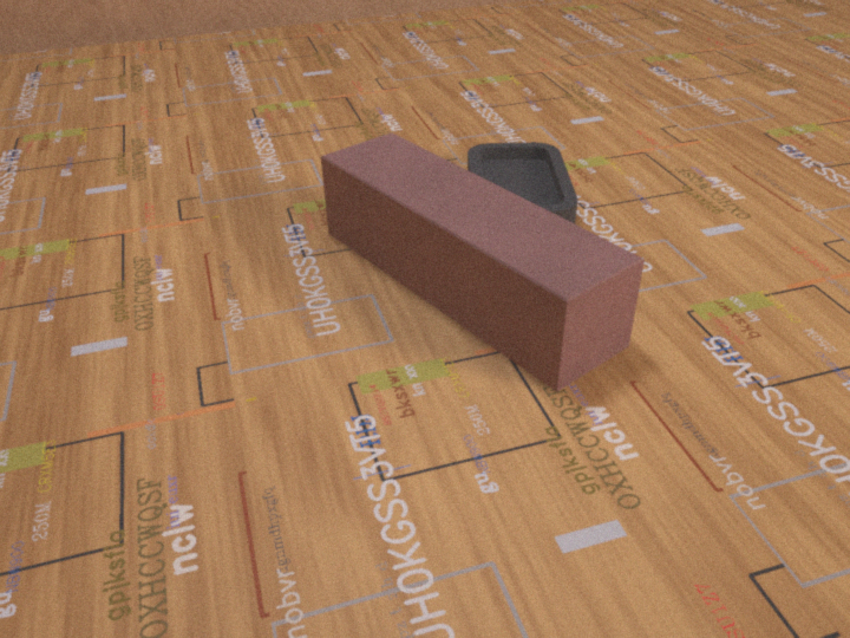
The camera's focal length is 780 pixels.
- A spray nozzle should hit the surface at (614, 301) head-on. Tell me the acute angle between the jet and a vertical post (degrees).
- ~90 degrees
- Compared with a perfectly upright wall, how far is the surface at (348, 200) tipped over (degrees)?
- ~0 degrees
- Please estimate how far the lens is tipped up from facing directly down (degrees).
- ~53 degrees
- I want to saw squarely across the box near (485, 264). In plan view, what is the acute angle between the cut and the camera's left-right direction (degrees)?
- ~39 degrees
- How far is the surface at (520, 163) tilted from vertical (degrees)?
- ~87 degrees
